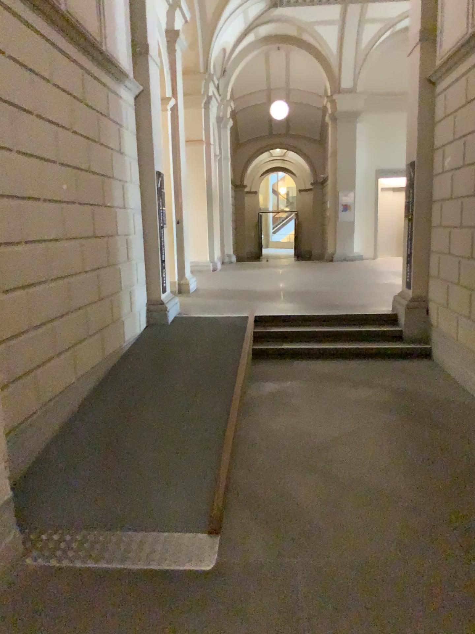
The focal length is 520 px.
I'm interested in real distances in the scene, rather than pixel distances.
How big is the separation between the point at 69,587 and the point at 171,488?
85cm

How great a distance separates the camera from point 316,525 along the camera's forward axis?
2742 millimetres

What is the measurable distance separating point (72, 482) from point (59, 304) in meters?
1.31

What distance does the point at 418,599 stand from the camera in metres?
2.18

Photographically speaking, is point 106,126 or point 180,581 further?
point 106,126

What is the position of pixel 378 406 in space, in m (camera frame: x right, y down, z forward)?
(1.21, 0.81, 4.45)

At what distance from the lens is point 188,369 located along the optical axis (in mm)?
4922

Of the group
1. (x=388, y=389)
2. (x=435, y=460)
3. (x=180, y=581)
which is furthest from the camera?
(x=388, y=389)

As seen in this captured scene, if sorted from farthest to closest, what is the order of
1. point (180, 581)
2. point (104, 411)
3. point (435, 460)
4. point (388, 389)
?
point (388, 389) > point (104, 411) > point (435, 460) > point (180, 581)

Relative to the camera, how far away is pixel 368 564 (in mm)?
2420

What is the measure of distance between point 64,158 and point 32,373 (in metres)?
1.65

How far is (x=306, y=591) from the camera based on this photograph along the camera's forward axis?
2258 millimetres

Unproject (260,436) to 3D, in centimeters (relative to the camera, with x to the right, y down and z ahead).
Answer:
(17, 93, 389)

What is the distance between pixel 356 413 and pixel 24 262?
2.77m

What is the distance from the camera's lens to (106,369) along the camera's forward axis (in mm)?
4863

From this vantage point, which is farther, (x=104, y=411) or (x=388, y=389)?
(x=388, y=389)

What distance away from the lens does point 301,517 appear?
9.23ft

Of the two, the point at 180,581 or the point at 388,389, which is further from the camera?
the point at 388,389

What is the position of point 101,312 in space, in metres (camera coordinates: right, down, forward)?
(-1.24, 0.02, 4.79)

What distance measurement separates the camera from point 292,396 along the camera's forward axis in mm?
4746

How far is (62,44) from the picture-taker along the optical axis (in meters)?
3.95

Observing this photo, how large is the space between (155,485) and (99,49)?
3.90 meters

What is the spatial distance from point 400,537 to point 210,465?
3.93ft
